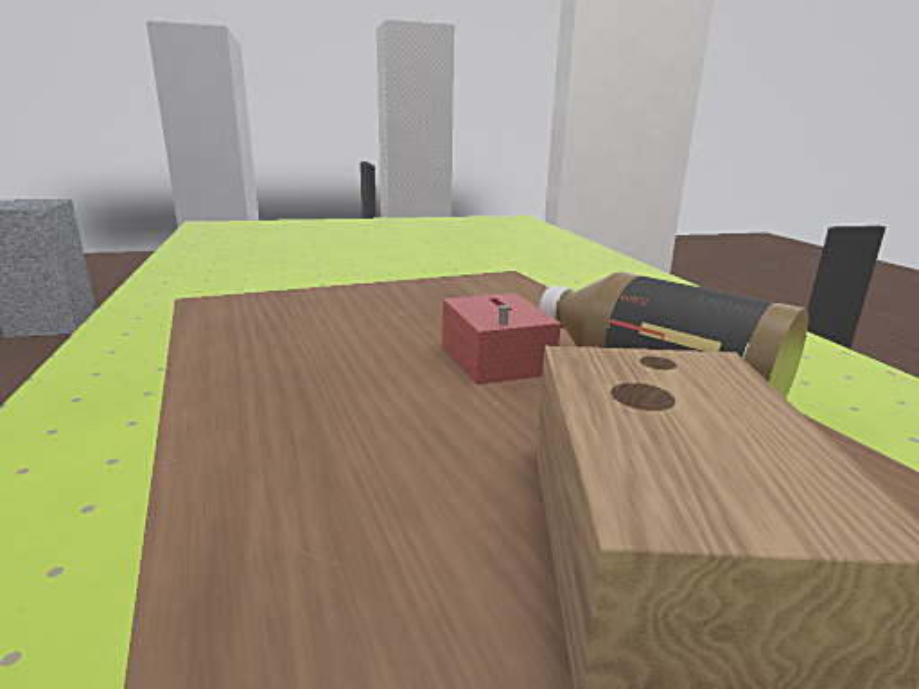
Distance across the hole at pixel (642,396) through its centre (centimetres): 2.5cm
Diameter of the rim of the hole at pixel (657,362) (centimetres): 1.6cm
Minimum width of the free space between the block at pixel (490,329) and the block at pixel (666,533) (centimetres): 8.5cm
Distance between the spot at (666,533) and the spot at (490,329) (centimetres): 22.4cm
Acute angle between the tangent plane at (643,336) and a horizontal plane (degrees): 77°
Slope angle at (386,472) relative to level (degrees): 0°
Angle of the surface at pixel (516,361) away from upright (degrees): 0°
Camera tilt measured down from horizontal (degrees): 21°
